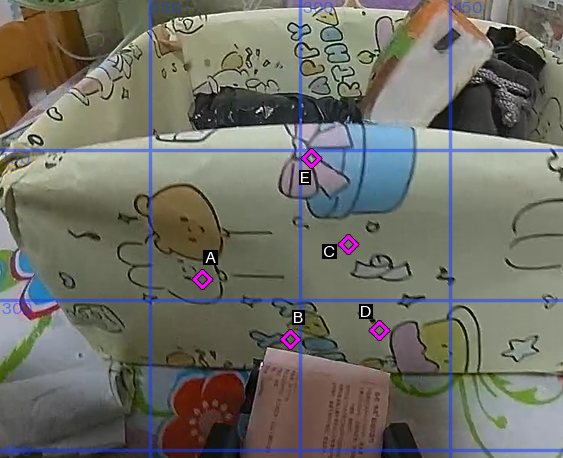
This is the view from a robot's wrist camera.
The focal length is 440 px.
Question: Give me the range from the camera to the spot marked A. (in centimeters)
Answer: It's roughly 11.8 centimetres from the lens.

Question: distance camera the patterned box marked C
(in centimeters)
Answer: I'd say 10.4 centimetres.

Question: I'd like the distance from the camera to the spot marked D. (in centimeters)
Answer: 12.7 centimetres, roughly.

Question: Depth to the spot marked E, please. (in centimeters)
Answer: The depth is 9.1 centimetres.

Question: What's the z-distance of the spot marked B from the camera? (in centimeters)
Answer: 13.5 centimetres or so.

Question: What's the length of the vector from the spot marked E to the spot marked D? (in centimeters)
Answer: Approximately 6.3 centimetres.

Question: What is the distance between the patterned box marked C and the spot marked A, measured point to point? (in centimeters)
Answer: Roughly 4.2 centimetres.

